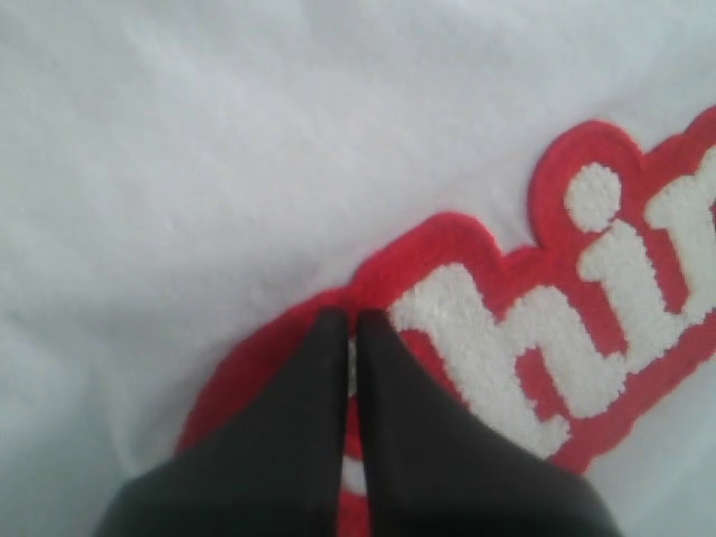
The spot at (545,295) sits 0.141 meters from the camera.
The spot at (666,480) sits 0.162 meters from the camera.
The distance from the camera to the spot at (589,170) is 0.143 meters.
The depth at the spot at (352,316) is 0.123 meters.
In this photo, of the spot at (515,248) and the spot at (48,312), the one closer to the camera is the spot at (48,312).
